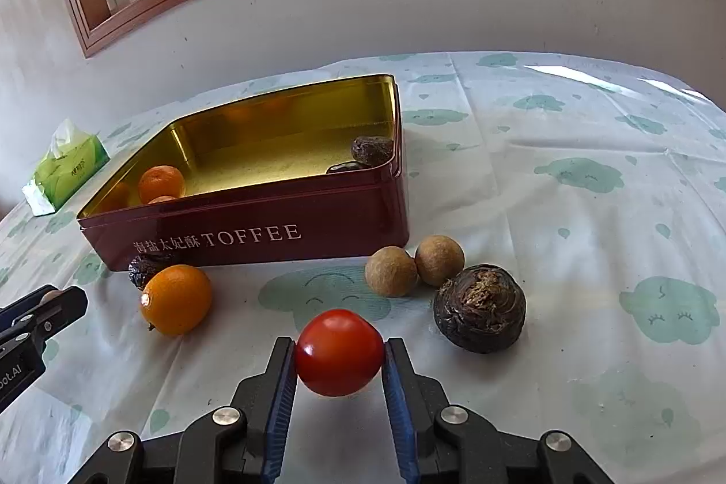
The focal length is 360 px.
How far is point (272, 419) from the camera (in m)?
0.08
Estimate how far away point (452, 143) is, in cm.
26.3
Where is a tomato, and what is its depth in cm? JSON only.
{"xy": [339, 352], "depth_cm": 10.6}
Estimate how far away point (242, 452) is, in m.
0.07
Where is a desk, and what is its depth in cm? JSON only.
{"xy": [600, 212], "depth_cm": 17.3}
